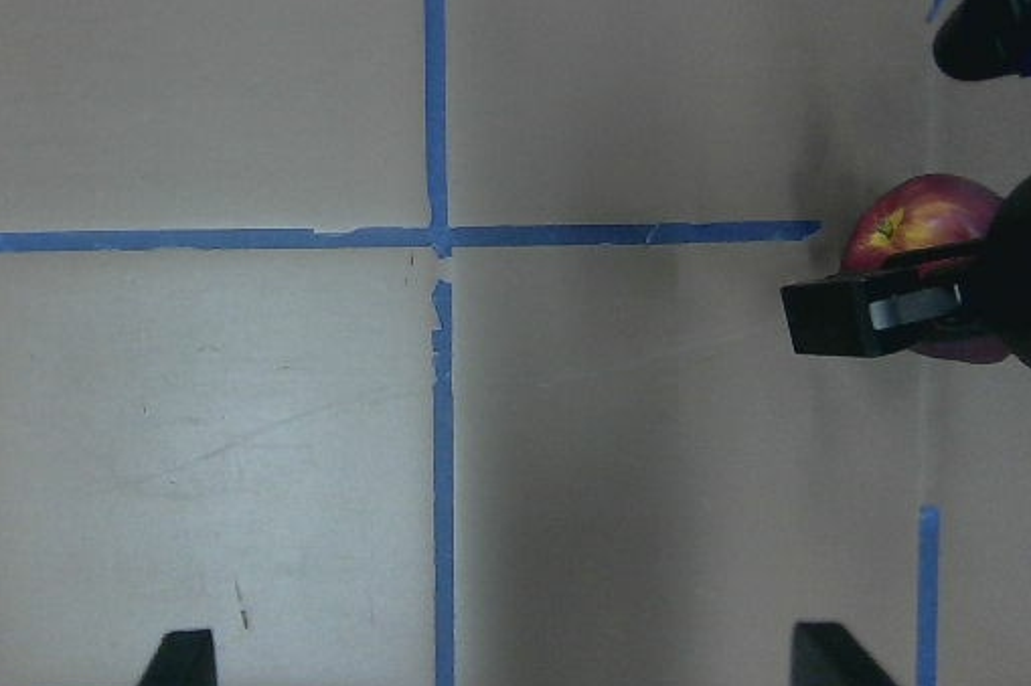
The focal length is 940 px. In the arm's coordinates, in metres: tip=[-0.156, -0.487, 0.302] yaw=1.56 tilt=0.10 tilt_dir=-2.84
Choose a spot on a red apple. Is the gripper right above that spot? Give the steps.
Red apple: at (934, 209)
Spot straight below the gripper: (475, 414)
Offset right in the image ≈ 0.196 m
Offset up in the image ≈ 0.092 m
Image right, in the arm's axes = (cos(yaw), sin(yaw)) = (cos(1.56), sin(1.56)) = (0.011, 1.000)
Image up, in the arm's axes = (-sin(yaw), cos(yaw)) = (-1.000, 0.011)
Move = offset right · image right + offset up · image up = 0.196 · (0.011, 1.000) + 0.092 · (-1.000, 0.011) = (-0.090, 0.197) m
New position = tip + move = (-0.156, -0.487) + (-0.090, 0.197) = (-0.246, -0.290) m
Distance to move = √((-0.090)² + 0.197²) = 0.217 m
Lined up (within 0.02 m)? 0.217 ≥ 0.02, so no
